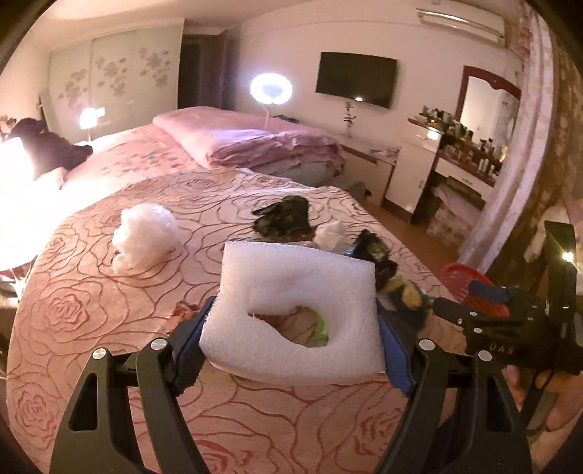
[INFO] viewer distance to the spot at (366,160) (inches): 67.3
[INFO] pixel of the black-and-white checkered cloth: Can't see any black-and-white checkered cloth
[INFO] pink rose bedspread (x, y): (109,299)
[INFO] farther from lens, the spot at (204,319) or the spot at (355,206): spot at (355,206)
